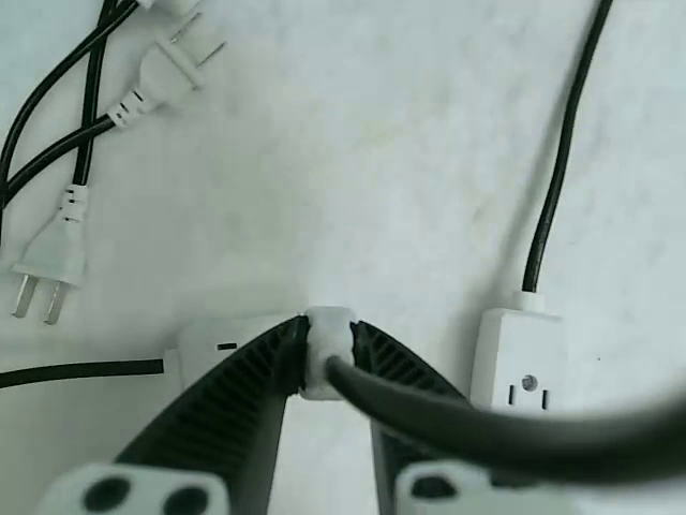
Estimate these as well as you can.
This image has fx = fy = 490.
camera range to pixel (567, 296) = 193mm.
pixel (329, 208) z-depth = 196mm.
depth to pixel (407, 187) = 196mm.
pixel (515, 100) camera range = 197mm.
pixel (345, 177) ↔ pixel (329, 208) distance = 14mm.
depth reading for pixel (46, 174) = 196mm.
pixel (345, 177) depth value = 196mm.
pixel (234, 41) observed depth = 200mm.
